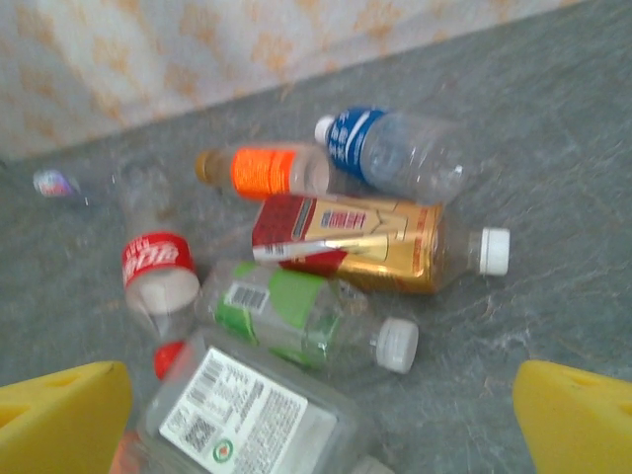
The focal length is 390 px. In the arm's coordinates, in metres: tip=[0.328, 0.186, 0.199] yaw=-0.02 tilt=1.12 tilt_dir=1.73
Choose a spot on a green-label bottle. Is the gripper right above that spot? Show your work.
Green-label bottle: pixel (297, 316)
Spot straight below the gripper: (426, 459)
Gap right in the picture ≈ -0.064 m
Gap up in the picture ≈ 0.079 m
Picture right, in the arm's axes = (cos(yaw), sin(yaw)) = (cos(-0.02), sin(-0.02)) = (1.000, -0.020)
Picture up, in the arm's axes = (-sin(yaw), cos(yaw)) = (0.020, 1.000)
Move = gap right × picture right + gap up × picture up = -0.064 × (1.000, -0.020) + 0.079 × (0.020, 1.000) = (-0.062, 0.080) m
Target = tip + move = (0.328, 0.186) + (-0.062, 0.080) = (0.266, 0.266) m
Length of the move = √((-0.062)² + 0.080²) = 0.101 m
Lined up (within 0.02 m)? 0.101 ≥ 0.02, so no
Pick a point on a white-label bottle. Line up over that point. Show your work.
White-label bottle: pixel (248, 416)
Spot straight below the gripper: (426, 459)
Gap right in the picture ≈ -0.096 m
Gap up in the picture ≈ 0.022 m
Picture right, in the arm's axes = (cos(yaw), sin(yaw)) = (cos(-0.02), sin(-0.02)) = (1.000, -0.020)
Picture up, in the arm's axes = (-sin(yaw), cos(yaw)) = (0.020, 1.000)
Move = gap right × picture right + gap up × picture up = -0.096 × (1.000, -0.020) + 0.022 × (0.020, 1.000) = (-0.096, 0.024) m
Target = tip + move = (0.328, 0.186) + (-0.096, 0.024) = (0.232, 0.210) m
Length of the move = √((-0.096)² + 0.024²) = 0.099 m
Lined up before moving (within 0.02 m)? 0.099 ≥ 0.02, so no
